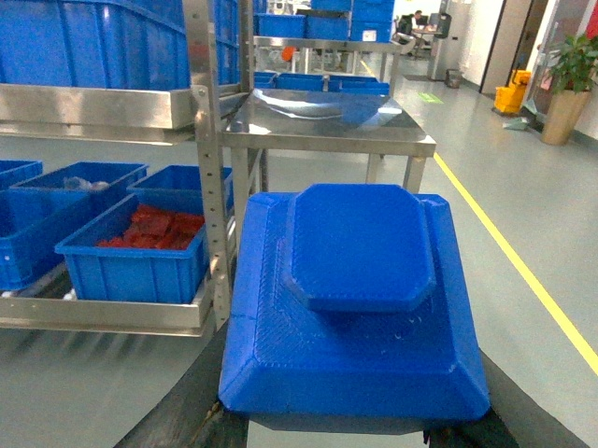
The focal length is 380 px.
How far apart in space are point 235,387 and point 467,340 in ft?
0.134

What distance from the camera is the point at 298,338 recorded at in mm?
64

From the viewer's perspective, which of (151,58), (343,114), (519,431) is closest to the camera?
(519,431)

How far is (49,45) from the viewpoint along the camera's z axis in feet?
2.260

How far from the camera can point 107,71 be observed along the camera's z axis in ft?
2.331

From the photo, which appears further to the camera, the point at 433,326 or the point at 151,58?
the point at 151,58

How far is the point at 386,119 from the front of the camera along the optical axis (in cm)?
116.7

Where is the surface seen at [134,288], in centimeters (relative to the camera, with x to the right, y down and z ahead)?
(-46.8, 15.0, 101.8)

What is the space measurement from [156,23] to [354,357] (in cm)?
98.6

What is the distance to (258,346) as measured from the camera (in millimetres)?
63

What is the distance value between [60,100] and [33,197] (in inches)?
32.91

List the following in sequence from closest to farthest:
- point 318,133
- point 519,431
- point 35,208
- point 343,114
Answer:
point 519,431 < point 318,133 < point 343,114 < point 35,208

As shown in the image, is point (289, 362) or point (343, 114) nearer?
point (289, 362)

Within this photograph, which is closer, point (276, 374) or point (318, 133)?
point (276, 374)

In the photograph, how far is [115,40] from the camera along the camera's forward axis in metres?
0.690

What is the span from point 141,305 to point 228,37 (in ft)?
3.160

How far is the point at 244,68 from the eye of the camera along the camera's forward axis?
4.599ft

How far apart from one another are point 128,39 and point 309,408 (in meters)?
0.845

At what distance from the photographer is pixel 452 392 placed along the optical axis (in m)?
0.062

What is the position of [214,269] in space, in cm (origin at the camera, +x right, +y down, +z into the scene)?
(-27.0, 10.4, 109.8)

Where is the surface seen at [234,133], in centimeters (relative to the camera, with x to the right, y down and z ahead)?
(-18.3, -25.5, 95.6)

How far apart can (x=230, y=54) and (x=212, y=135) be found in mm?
653

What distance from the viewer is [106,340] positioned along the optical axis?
1371 millimetres
